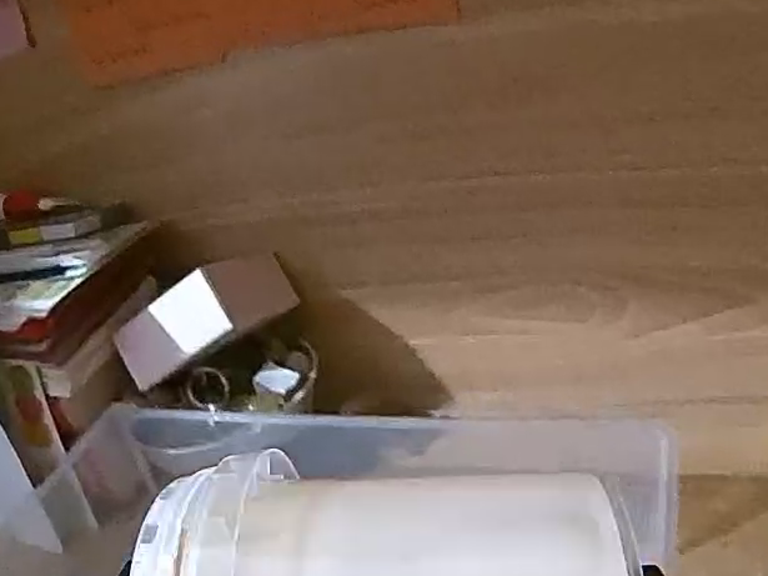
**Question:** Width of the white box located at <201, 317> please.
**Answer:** 38 mm.

